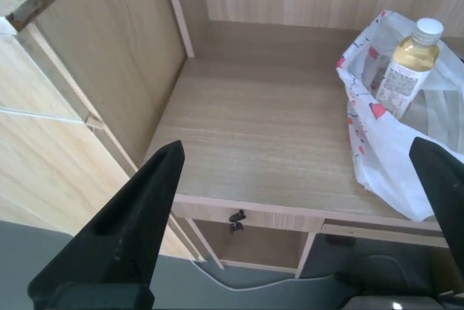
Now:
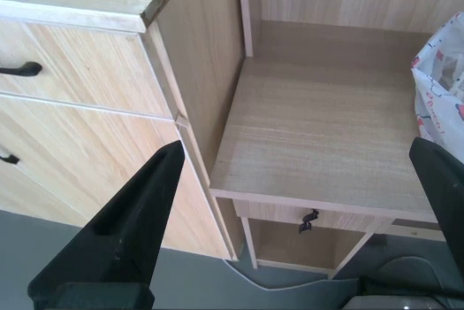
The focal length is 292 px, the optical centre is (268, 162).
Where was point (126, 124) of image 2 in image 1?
[42, 126]
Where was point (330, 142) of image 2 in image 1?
[258, 141]
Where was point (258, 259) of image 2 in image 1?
[221, 259]
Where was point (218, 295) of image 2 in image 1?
[184, 296]
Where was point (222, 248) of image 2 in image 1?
[182, 249]
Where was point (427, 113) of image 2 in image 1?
[354, 112]
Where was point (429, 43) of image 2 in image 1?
[354, 43]
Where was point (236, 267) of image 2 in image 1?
[203, 267]
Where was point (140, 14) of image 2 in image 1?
[7, 16]
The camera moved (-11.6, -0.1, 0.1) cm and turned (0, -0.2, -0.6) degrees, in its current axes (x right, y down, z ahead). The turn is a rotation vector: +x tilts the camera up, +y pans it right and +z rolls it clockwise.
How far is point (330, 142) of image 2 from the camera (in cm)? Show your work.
In image 1: (258, 141)
Lens distortion: small
Without the rotation = (258, 141) rotated by (0, 0.2, 0.6) degrees = (259, 141)
Parallax in x = 259 - 330 = -71 px
Pixels from centre = 259 - 268 = -9 px
Depth = (focal length · move right - pixels from centre · move ahead) / parallax = (292 · (-11.6) - (-9) · 0.1) / (-71) = (-3387.2 - (-0.9)) / (-71) = -3386.3 / (-71) = 47.7 cm
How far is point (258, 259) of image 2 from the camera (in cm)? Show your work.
In image 1: (221, 259)
Lens distortion: small
Without the rotation = (221, 259) rotated by (0, 0.2, 0.6) degrees = (221, 258)
Parallax in x = 221 - 258 = -37 px
Pixels from centre = 221 - 268 = -47 px
Depth = (focal length · move right - pixels from centre · move ahead) / parallax = (292 · (-11.6) - (-47) · 0.1) / (-37) = (-3387.2 - (-4.7)) / (-37) = -3382.5 / (-37) = 91.4 cm
